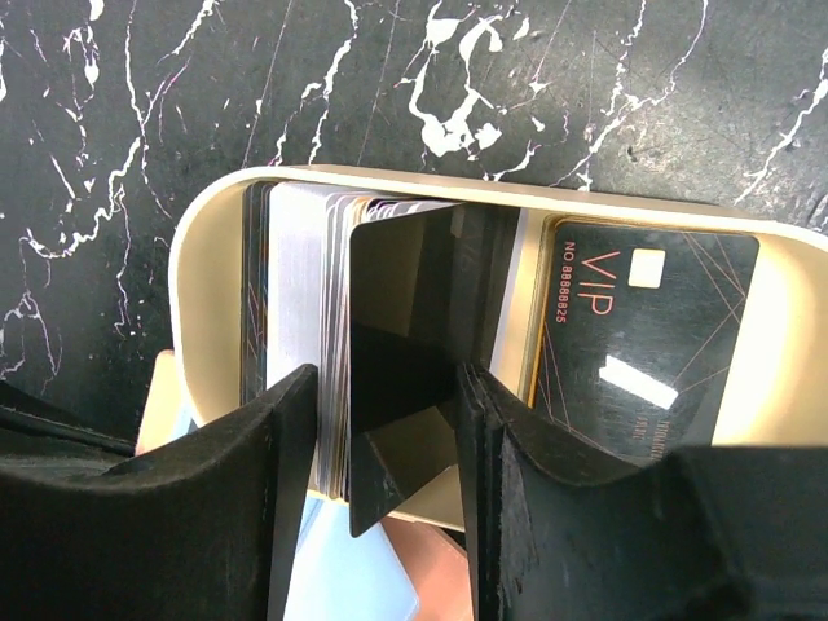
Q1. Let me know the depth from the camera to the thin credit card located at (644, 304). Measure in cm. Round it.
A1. 15cm

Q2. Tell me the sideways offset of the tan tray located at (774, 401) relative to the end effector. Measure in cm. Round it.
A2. right 12cm

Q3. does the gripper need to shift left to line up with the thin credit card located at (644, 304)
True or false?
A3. false

